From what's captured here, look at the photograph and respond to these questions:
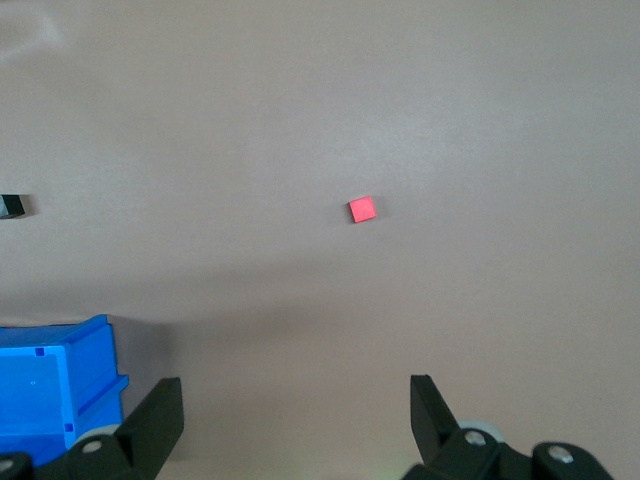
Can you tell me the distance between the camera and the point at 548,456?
9.4 centimetres

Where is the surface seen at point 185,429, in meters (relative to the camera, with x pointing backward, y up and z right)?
(-0.717, -0.351, -0.256)

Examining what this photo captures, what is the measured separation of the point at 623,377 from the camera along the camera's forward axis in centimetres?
67.1

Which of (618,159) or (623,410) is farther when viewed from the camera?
(623,410)

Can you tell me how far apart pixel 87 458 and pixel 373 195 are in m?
0.591

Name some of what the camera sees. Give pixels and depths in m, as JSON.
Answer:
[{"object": "black cube", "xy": [12, 206], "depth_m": 0.662}, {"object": "red cube", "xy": [361, 209], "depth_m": 0.628}]

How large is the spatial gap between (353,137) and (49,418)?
0.739 meters

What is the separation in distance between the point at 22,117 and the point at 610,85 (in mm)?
987

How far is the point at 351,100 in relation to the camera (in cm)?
63.8

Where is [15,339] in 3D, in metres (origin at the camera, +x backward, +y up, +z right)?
(-0.605, -0.155, -0.484)

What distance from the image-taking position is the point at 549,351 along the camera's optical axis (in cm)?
67.1

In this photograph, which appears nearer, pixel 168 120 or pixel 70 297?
pixel 168 120

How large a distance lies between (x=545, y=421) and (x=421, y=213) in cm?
43.7

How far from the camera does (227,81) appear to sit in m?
0.644

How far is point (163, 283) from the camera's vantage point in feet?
2.256

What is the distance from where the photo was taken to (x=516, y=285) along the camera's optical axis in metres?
0.661

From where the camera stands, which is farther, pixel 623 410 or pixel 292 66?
pixel 623 410

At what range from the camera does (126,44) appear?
2.113 feet
